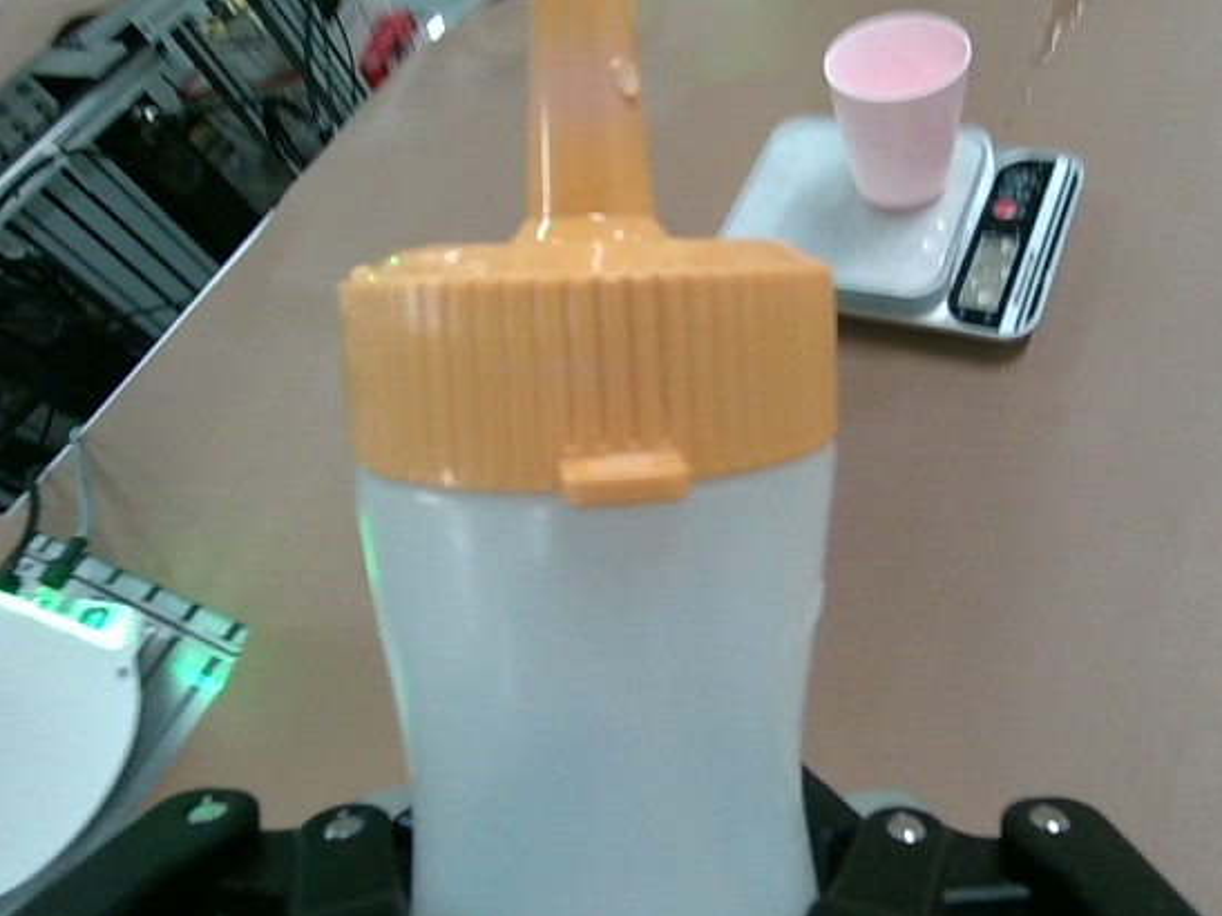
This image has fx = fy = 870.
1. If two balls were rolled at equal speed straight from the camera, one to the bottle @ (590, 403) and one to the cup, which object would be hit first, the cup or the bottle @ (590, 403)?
The bottle.
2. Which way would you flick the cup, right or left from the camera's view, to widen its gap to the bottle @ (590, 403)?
Right.
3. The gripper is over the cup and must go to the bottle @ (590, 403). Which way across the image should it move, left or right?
Left.
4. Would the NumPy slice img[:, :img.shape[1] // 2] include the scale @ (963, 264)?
No.
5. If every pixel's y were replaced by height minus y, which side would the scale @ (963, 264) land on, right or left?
Right.
